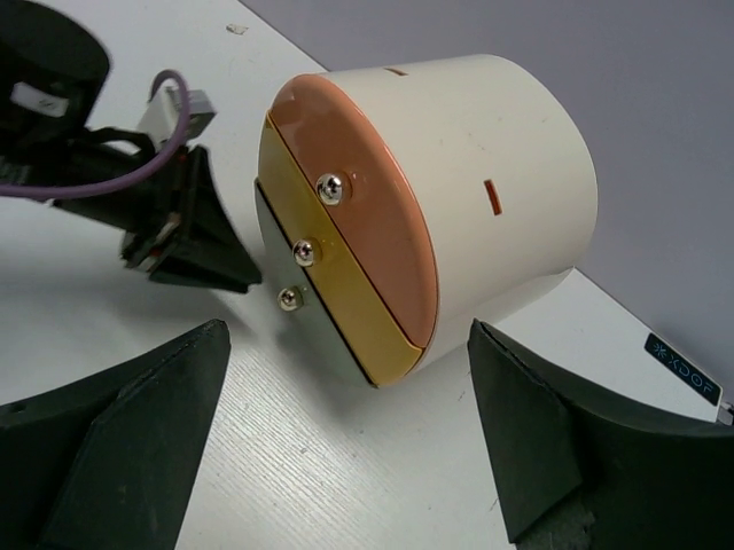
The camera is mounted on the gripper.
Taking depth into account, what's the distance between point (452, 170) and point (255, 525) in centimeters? 31.6 cm
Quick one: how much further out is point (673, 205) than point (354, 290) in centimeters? 18.0 cm
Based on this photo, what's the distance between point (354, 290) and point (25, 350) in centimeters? 29.8 cm
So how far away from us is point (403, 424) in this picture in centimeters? 43.8 cm
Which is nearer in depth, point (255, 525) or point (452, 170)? point (452, 170)
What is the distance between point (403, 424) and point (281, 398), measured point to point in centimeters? 12.0 cm
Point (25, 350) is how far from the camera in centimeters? 37.9 cm
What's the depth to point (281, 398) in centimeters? 41.9 cm
